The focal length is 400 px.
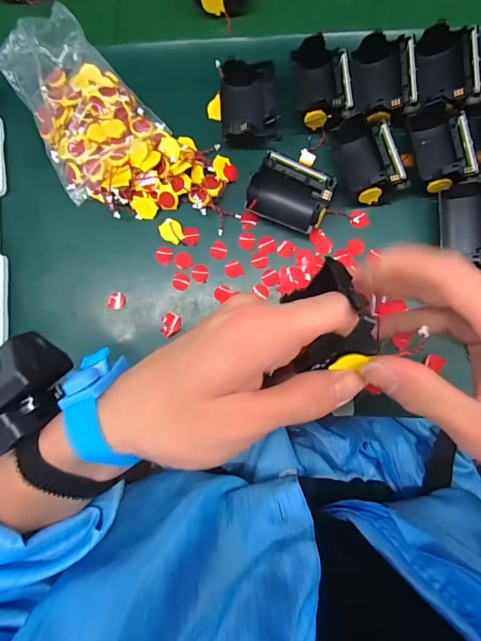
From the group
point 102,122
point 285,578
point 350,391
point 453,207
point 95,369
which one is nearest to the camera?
point 350,391

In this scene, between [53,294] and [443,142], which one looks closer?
[443,142]

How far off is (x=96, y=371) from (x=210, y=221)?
202 millimetres

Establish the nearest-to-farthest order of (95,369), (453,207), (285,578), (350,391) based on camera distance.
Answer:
(350,391), (95,369), (285,578), (453,207)

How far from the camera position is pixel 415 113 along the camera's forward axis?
319mm

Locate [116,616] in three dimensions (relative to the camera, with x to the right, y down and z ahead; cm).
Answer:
(-6.9, 16.7, 24.7)

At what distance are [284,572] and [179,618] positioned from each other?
0.075 m

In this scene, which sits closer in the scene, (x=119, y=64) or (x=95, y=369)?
(x=95, y=369)

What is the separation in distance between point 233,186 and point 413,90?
0.180 m

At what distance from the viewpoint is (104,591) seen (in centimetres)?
25.5

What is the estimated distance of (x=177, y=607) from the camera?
10.59 inches

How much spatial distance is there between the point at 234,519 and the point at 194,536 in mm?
43

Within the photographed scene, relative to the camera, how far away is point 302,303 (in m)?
0.170

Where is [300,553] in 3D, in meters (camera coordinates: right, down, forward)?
(0.039, 0.143, 0.257)

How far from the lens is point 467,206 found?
12.71 inches

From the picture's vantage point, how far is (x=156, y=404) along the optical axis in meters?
0.179

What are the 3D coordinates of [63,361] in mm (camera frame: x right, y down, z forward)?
(-98, 22, 233)

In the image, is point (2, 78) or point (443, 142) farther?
point (2, 78)

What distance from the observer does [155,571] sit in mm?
273

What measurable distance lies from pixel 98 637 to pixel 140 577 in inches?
1.42

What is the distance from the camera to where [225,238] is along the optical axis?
369 mm

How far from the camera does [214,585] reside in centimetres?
28.8

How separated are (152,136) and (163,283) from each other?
0.139 meters
